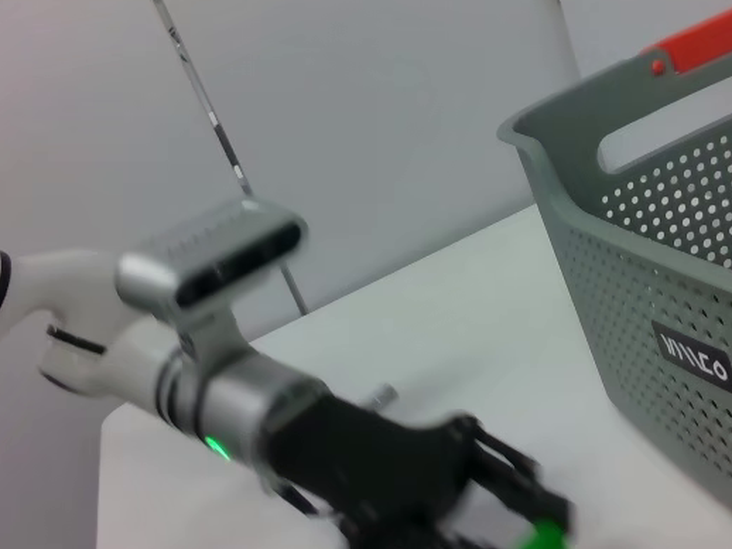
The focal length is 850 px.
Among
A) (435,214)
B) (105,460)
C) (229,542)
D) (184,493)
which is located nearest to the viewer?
(229,542)

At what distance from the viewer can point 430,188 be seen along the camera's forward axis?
2.920ft

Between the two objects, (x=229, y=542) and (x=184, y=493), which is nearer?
(x=229, y=542)

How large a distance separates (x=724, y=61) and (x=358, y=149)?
39.7 centimetres

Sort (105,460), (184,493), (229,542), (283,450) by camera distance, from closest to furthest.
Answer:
(283,450) → (229,542) → (184,493) → (105,460)

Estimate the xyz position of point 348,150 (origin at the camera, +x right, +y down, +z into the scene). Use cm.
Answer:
(-1.8, -12.4, 85.5)

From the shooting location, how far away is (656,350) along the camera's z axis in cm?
41.3

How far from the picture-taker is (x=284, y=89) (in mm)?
821

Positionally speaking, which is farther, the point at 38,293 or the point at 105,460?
the point at 105,460

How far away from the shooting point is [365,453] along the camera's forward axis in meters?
0.410

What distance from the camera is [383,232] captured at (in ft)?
2.927

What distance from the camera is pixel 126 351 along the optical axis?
0.489 meters

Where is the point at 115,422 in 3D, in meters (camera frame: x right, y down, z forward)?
(-0.236, 0.139, 0.830)

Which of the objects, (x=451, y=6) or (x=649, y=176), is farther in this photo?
(x=451, y=6)

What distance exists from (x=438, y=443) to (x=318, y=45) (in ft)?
1.679

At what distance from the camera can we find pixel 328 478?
40.6 cm

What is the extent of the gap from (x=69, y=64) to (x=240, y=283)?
43.2cm

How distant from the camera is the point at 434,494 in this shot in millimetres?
388

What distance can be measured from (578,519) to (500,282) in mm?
326

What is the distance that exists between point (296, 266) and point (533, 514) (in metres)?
0.521

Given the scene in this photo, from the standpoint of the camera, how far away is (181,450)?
72.0cm

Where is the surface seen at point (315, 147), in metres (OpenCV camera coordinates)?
(-0.050, -0.125, 0.846)

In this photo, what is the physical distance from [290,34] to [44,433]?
1.517ft
